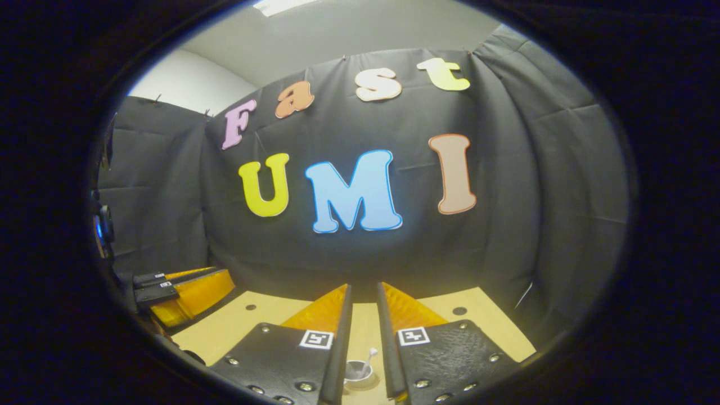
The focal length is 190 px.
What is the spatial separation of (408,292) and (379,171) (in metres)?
0.54

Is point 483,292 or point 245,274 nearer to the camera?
point 483,292

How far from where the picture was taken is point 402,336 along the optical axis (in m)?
0.06

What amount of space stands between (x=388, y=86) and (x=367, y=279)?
0.92m

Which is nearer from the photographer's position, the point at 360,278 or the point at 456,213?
the point at 456,213

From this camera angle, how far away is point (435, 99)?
1.846ft

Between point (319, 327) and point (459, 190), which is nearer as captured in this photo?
point (319, 327)

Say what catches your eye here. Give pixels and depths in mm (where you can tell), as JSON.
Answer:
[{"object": "white toothbrush", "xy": [371, 354]}, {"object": "wooden table", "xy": [264, 315], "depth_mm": 535}, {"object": "white cup", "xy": [355, 372]}]

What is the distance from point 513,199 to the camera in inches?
18.52

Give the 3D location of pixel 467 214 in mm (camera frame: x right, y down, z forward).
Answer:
(377, 30, 563)

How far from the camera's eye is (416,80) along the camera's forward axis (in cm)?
57.8

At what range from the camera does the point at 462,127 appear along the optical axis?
0.55 metres

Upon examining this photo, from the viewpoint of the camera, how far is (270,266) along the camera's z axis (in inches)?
29.38

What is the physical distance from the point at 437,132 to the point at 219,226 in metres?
1.18

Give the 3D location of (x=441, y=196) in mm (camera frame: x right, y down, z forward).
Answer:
(281, -43, 581)

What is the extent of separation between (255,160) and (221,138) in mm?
377

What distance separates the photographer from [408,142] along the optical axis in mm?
601

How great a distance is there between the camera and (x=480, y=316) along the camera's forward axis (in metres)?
0.39
